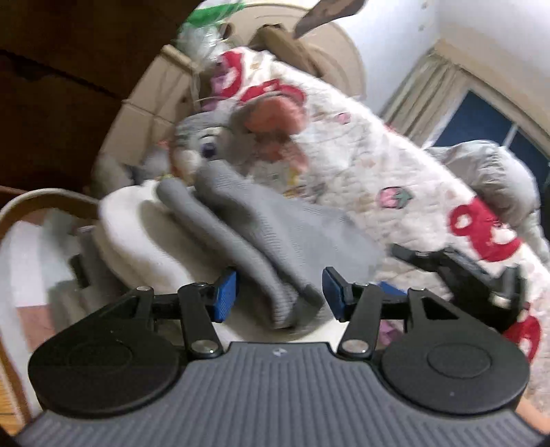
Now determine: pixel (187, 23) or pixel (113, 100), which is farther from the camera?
Pixel (187, 23).

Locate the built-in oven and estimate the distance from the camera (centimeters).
I can't see the built-in oven here.

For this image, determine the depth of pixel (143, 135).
Roughly 60.6 centimeters.

